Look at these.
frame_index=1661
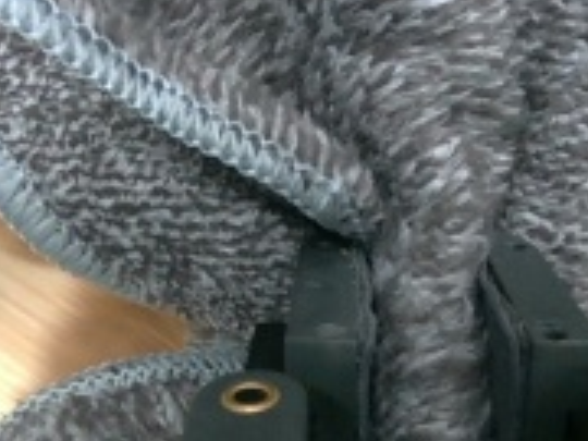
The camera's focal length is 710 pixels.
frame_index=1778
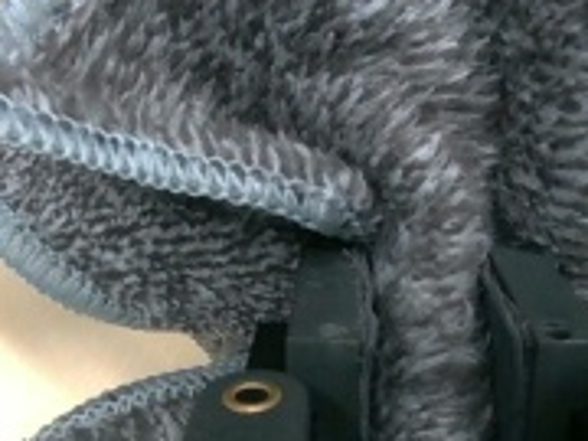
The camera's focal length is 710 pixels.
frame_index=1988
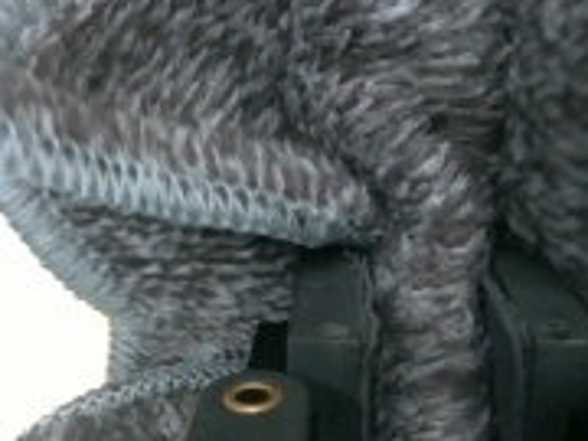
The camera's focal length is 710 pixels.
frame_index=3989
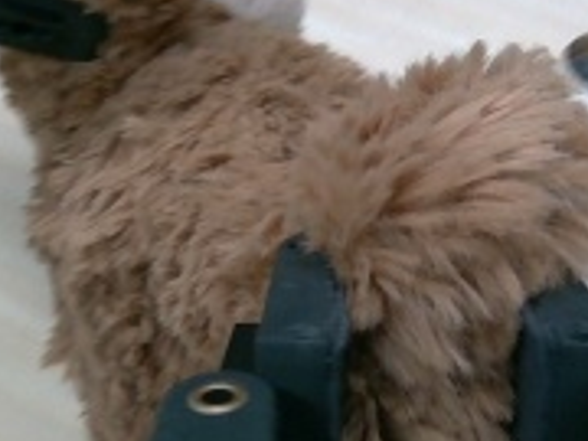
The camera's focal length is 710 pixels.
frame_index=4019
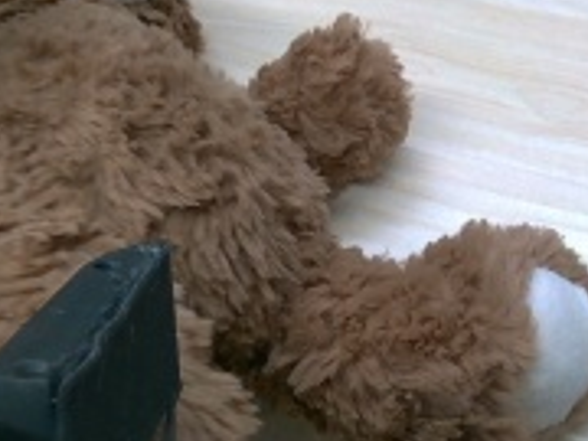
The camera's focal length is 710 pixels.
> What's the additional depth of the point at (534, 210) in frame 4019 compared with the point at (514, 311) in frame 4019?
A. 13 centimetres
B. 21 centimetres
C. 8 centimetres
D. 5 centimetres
C
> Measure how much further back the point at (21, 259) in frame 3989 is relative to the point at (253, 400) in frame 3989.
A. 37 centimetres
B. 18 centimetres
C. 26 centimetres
C
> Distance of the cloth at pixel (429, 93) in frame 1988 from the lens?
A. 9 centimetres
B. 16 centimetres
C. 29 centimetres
A
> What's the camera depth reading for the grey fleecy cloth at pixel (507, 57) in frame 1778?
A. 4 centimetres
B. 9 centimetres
B
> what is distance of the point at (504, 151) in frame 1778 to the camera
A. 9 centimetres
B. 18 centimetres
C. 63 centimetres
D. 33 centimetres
A
